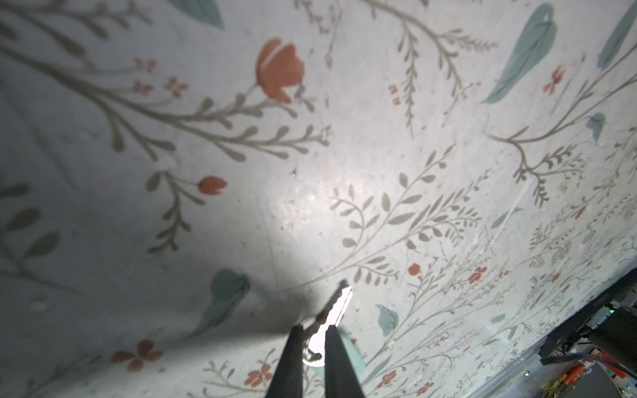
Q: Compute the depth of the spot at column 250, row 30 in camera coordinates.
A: approximately 51 mm
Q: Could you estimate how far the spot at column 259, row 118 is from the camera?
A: approximately 59 mm
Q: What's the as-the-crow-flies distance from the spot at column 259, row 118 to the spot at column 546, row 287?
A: approximately 300 mm
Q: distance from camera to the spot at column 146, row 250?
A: approximately 61 mm
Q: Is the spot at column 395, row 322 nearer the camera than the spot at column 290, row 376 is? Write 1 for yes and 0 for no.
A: 0
